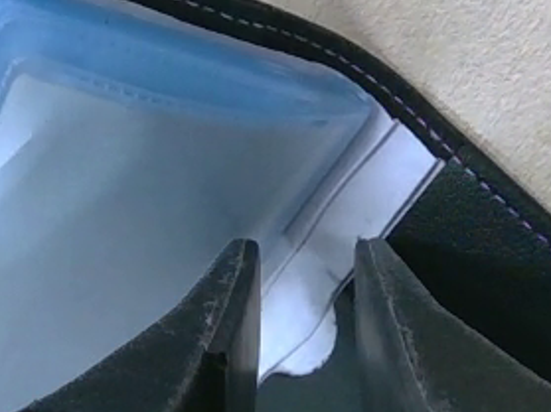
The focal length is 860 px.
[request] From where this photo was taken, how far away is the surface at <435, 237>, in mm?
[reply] 144 mm
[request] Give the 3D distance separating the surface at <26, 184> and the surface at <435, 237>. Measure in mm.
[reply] 67 mm
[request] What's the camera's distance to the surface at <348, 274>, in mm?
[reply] 156 mm
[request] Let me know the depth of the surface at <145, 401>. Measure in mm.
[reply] 81 mm
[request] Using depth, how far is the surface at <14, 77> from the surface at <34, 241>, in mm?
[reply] 30 mm
